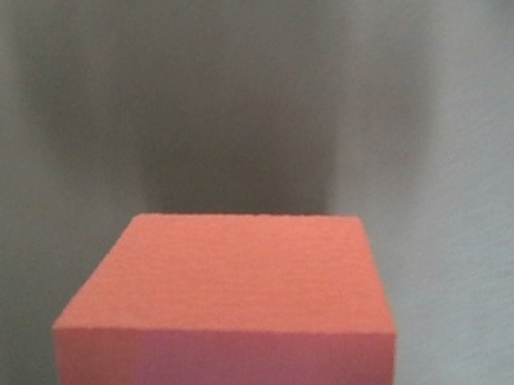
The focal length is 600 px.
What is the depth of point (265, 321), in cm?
10.0
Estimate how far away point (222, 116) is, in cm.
21.1
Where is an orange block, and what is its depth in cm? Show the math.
Pixel: (227, 342)
Endpoints: (61, 383), (390, 383)
Apparent size = 390 - 61 = 329 px
Actual size ≈ 5.7 cm
Distance from the camera = focal length * actual size / apparent size = 600 * 5.7 / 329 = 10.4 cm
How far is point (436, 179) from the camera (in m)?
0.203
